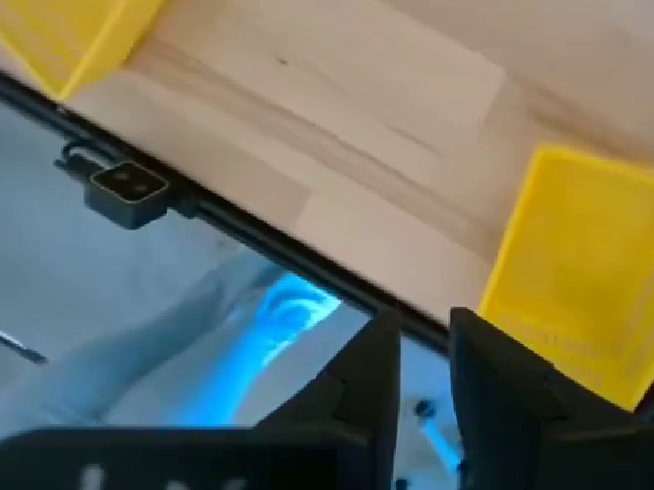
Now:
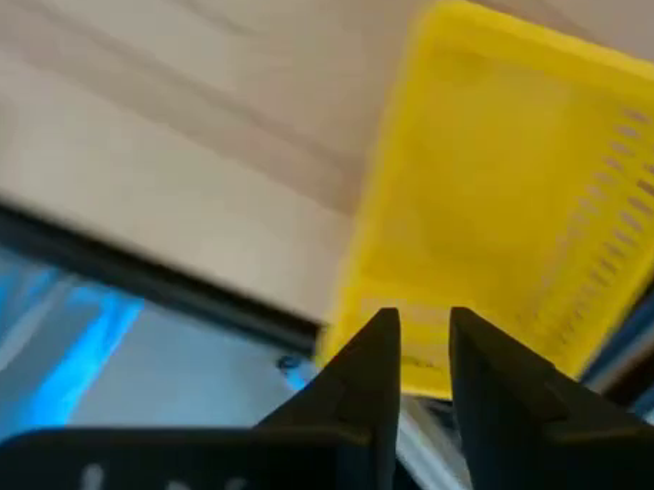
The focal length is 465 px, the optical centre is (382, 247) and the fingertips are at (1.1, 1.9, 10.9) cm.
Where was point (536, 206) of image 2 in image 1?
[627, 265]
